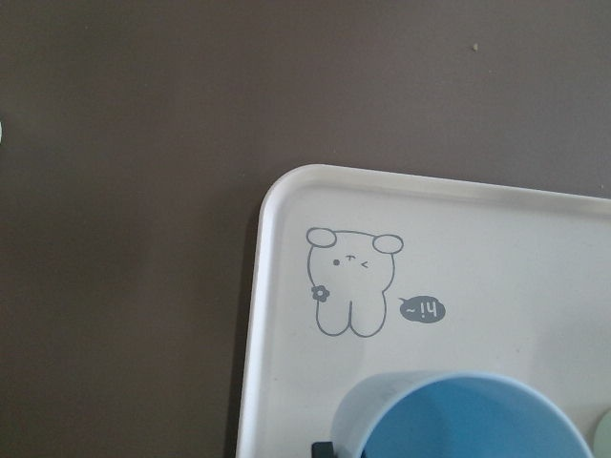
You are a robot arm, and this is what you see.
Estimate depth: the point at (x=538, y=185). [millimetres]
The camera is 293 mm from the point at (x=538, y=185).
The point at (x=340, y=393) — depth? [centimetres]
It's about 25.6 cm away.
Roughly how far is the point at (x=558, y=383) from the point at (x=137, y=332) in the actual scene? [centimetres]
Roughly 25.5 cm.
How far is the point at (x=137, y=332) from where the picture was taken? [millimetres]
That's 246 mm.
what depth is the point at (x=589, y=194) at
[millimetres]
Estimated at 297 mm.
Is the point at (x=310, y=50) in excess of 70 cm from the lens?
Nope.
